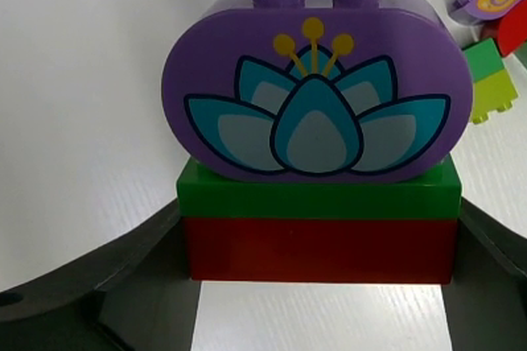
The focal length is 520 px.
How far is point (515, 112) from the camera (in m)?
0.33
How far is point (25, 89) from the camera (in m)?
0.32
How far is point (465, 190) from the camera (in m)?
0.33
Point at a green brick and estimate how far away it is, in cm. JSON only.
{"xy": [429, 195], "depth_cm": 11.4}
